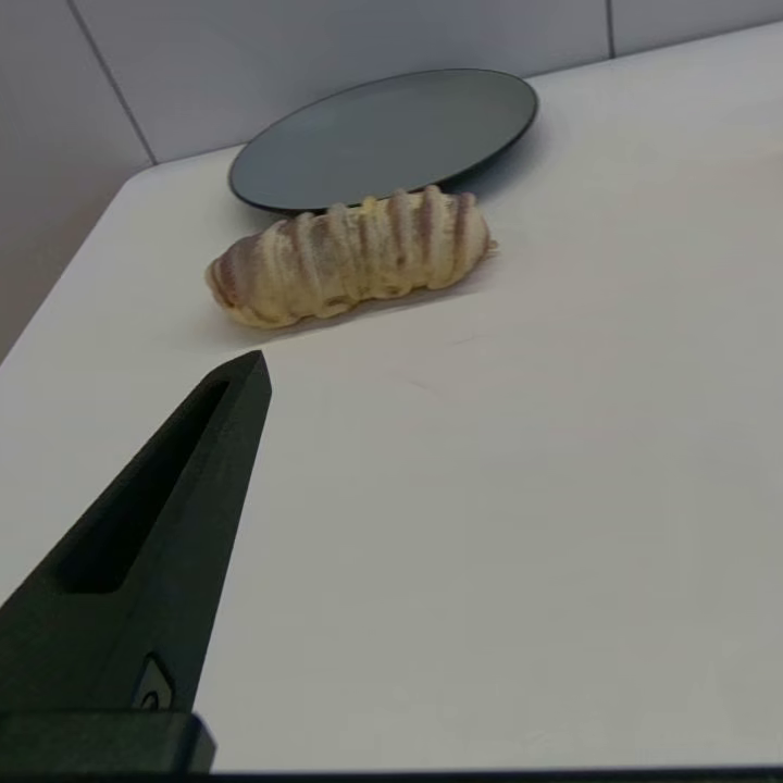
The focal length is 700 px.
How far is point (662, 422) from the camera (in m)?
0.277
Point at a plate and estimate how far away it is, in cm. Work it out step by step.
Position in the image: (408, 128)
Edge pixels: (229, 176), (536, 101)
Size in pixels = sqrt((536 - 229)^2 + (176 - 101)^2) = 316 px
True size ≈ 21.9 cm
Depth = focal length * true size / size in pixels = 700 * 21.9 / 316 = 48.5 cm
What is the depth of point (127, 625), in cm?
6.9
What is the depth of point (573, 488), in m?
0.262
